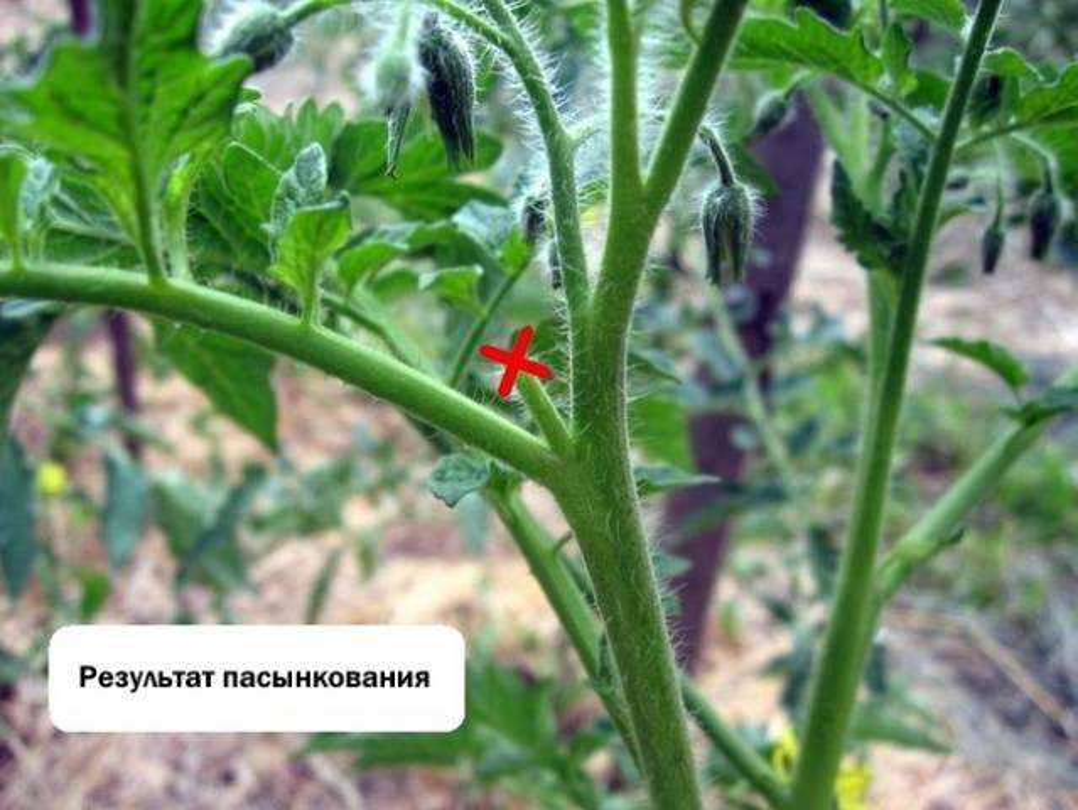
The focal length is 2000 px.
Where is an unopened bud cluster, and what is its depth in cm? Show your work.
Location: (727, 221)
Edges: (716, 135), (729, 286)
Size in pixels = √((729 - 716)² + (286 - 135)²) = 152 px
Actual size ≈ 1.8 cm
Depth = focal length × actual size / size in pixels = 2000 × 1.8 / 152 = 23.7 cm
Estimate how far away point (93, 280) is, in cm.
21.4
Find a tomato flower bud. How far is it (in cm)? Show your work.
Location: (449, 88)
Edges: (434, 14), (463, 162)
Size in pixels = √((463 - 434)² + (162 - 14)²) = 151 px
Actual size ≈ 1.7 cm
Depth = focal length × actual size / size in pixels = 2000 × 1.7 / 151 = 22.5 cm
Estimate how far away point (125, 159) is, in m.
0.204
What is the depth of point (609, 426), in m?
0.227
